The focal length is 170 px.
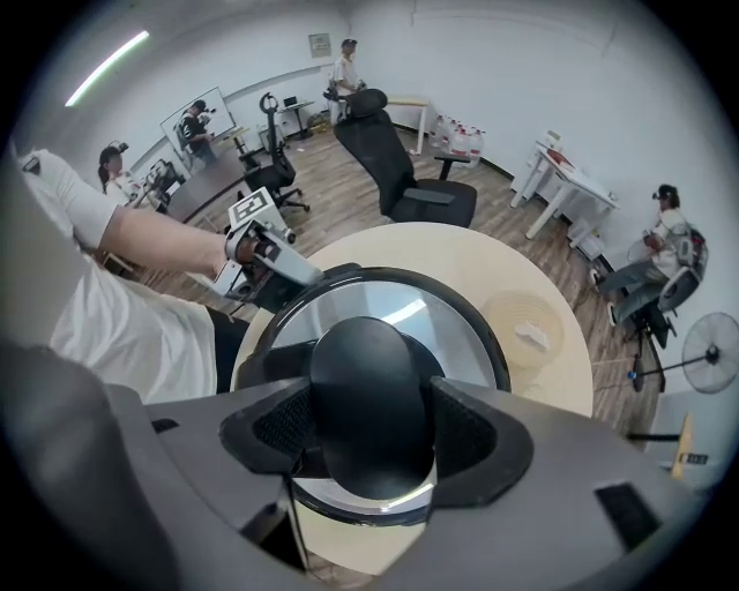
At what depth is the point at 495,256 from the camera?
0.443m

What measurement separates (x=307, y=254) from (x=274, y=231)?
1343mm

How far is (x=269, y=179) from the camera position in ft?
4.141

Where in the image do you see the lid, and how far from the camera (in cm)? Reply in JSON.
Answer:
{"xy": [346, 304], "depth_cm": 17.3}

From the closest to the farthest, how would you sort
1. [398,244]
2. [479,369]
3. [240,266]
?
[479,369], [240,266], [398,244]

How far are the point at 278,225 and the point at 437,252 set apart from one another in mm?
392

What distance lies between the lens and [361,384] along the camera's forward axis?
0.313 feet

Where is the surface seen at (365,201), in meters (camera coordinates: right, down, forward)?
(-0.077, -0.993, 1.722)

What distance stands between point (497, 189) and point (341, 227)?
80.72 inches

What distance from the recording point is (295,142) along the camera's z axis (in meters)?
2.933

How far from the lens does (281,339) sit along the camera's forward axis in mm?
163

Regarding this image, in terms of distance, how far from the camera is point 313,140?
2.863m

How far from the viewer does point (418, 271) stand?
43.2cm

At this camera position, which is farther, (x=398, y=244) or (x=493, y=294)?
(x=398, y=244)

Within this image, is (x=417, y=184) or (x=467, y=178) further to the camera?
(x=467, y=178)

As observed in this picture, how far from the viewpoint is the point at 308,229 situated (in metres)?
1.593

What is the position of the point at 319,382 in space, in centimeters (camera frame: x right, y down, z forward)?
(-3.2, 5.4, 9.7)

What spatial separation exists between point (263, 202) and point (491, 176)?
9.744 feet
